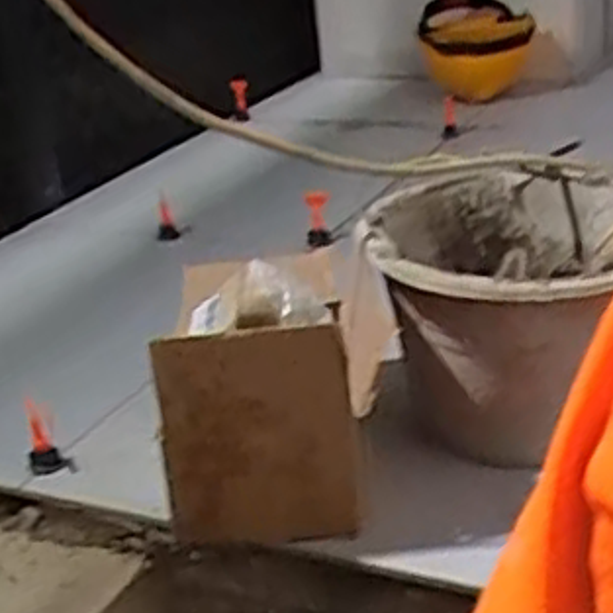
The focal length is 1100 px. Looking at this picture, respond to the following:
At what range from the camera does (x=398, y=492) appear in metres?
0.956

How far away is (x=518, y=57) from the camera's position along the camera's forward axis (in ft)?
6.964

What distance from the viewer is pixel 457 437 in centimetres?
102.1

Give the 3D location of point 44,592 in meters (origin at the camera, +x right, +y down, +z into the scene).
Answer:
(-0.223, 0.243, 0.933)

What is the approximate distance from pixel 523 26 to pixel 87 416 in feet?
3.892

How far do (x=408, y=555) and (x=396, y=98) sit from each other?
1.494 m

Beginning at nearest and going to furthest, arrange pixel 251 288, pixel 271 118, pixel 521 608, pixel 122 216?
pixel 521 608 < pixel 251 288 < pixel 122 216 < pixel 271 118

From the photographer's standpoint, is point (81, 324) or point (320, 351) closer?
point (320, 351)

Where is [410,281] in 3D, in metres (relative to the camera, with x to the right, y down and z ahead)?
(0.083, -0.020, 0.883)

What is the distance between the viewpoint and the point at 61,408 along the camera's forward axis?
59.30 inches

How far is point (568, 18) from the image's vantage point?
86.13 inches

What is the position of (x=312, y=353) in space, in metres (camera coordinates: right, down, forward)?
(0.004, 0.035, 0.814)

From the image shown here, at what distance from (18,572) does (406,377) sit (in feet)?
1.285

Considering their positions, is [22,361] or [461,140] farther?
[461,140]

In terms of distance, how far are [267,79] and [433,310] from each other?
1608mm

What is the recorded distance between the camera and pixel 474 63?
209.6 centimetres

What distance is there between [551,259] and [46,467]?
0.525m

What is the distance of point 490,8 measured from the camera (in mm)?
2226

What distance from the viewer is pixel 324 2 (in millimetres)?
2280

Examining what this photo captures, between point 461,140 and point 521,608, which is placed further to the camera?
point 461,140

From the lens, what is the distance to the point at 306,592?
899 millimetres

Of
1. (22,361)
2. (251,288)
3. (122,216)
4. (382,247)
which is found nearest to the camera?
(382,247)

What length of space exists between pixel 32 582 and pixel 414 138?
1.242 m
